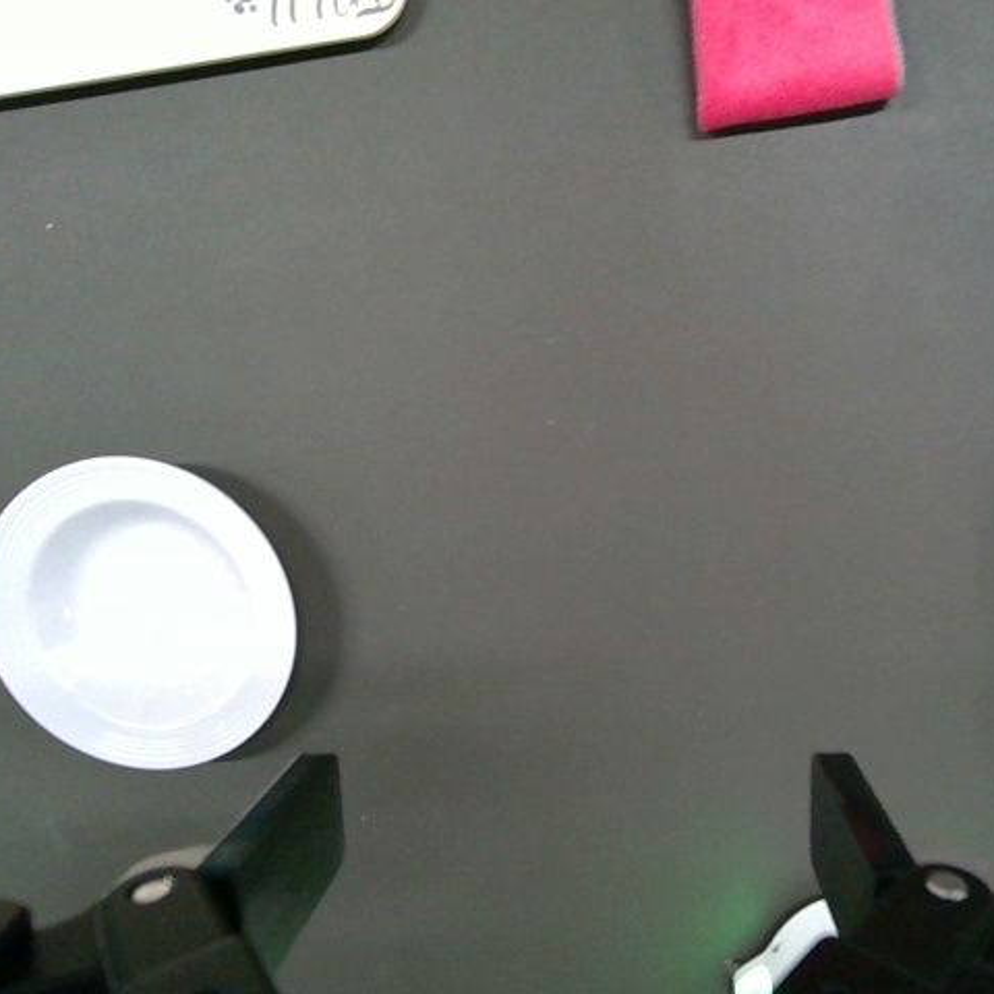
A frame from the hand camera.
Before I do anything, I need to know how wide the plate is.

22.3 cm

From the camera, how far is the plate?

56.6 cm

